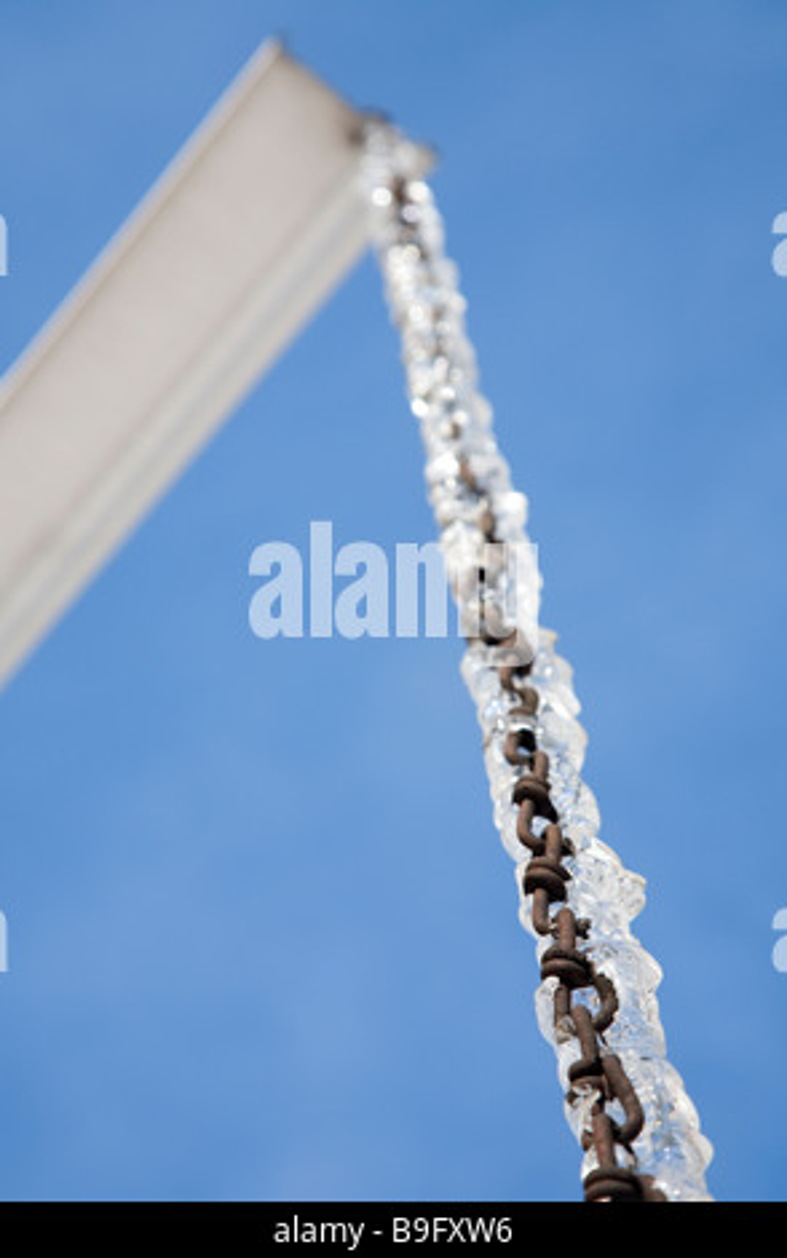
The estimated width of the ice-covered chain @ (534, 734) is 0.07 m.
